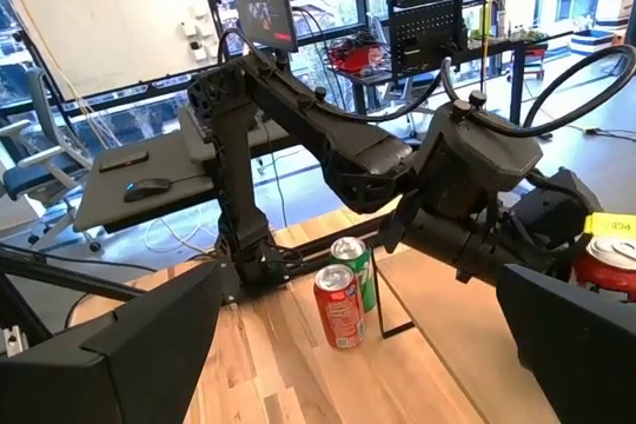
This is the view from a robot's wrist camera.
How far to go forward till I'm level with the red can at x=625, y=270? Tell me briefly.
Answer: 5.6 inches more.
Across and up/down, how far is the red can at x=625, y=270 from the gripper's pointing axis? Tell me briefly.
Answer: Shift 7.8 inches to the right and 3.1 inches down.
